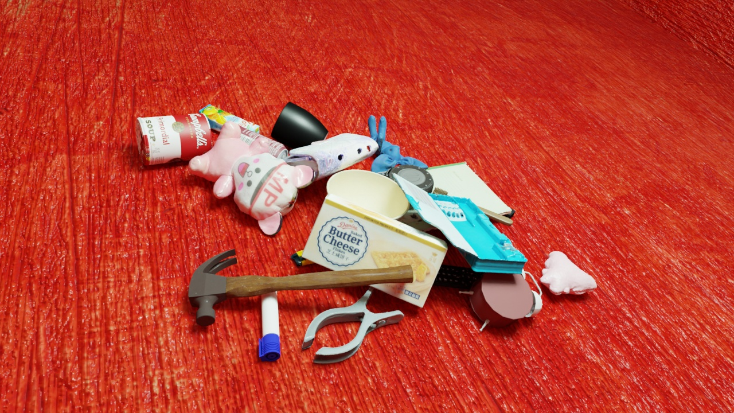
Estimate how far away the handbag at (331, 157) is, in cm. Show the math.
Edge pixels: (291, 165), (371, 137)
Actual size parallel to the image plane ≈ 16.0 cm
Size in the image = √((371 − 291)² + (165 − 137)²) = 85 px
Focal length ≈ 530 px
Depth = focal length × actual size / size in the image = 530 × 16.0 / 85 = 99.8 cm
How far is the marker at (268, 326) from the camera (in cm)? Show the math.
Edge pixels: (269, 293), (269, 361)
Actual size parallel to the image plane ≈ 9.8 cm
Size in the image = 361 − 293 = 68 px
Depth = focal length × actual size / size in the image = 530 × 9.8 / 68 = 76.4 cm
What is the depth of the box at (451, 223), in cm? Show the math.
Edge pixels: (399, 174), (497, 273)
Actual size parallel to the image plane ≈ 23.6 cm
Size in the image = √((497 − 399)² + (273 − 174)²) = 139 px
Depth = focal length × actual size / size in the image = 530 × 23.6 / 139 = 90.0 cm
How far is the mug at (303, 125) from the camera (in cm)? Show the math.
Edge pixels: (281, 111), (324, 139)
Actual size parallel to the image plane ≈ 10.7 cm
Size in the image = √((324 − 281)² + (139 − 111)²) = 51 px
Depth = focal length × actual size / size in the image = 530 × 10.7 / 51 = 111.2 cm
